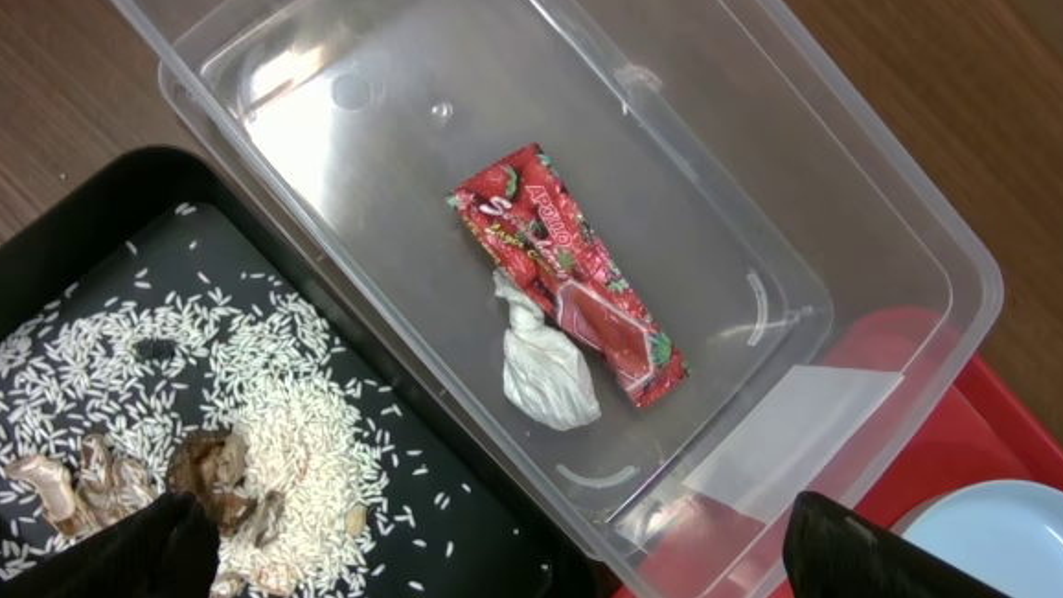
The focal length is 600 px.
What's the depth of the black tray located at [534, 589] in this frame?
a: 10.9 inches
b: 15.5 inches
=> a
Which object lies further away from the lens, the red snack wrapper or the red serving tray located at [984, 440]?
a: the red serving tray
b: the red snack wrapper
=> a
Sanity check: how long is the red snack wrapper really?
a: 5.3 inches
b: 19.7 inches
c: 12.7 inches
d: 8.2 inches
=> a
